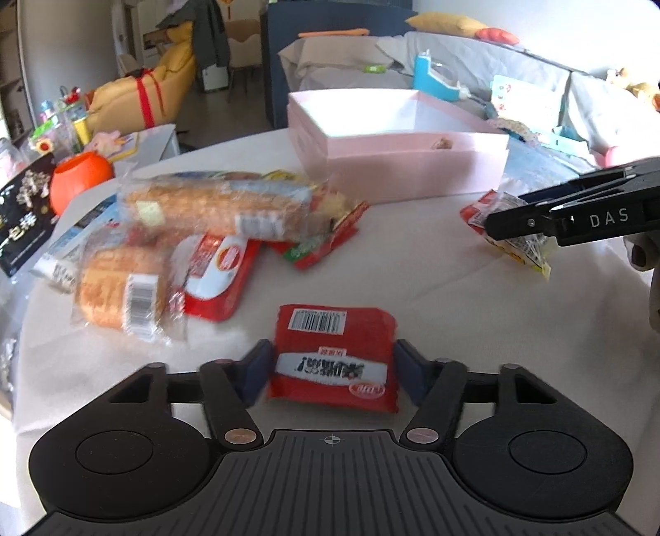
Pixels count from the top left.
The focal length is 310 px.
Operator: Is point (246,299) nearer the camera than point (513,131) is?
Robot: yes
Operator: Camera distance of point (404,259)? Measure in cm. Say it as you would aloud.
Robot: twenty-two centimetres
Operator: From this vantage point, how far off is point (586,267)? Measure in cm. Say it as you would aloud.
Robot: twenty-two centimetres
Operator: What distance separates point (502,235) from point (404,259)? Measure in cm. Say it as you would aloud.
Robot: eight centimetres
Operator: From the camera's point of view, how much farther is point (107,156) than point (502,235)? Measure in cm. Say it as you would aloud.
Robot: fifty-seven centimetres
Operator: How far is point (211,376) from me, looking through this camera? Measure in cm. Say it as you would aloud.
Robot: eight centimetres
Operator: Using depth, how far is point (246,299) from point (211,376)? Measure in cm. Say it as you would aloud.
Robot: eleven centimetres
